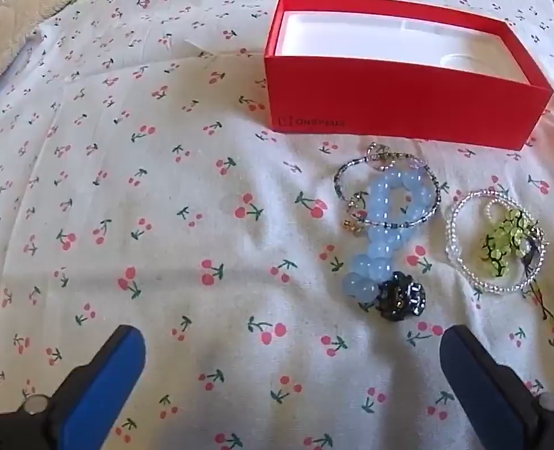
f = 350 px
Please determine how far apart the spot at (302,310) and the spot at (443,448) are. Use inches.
About 3.7 in
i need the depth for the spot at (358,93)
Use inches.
About 7.3 in
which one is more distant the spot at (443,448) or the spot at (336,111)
The spot at (336,111)
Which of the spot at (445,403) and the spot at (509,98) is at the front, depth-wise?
The spot at (445,403)
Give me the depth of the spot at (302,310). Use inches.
About 6.3 in
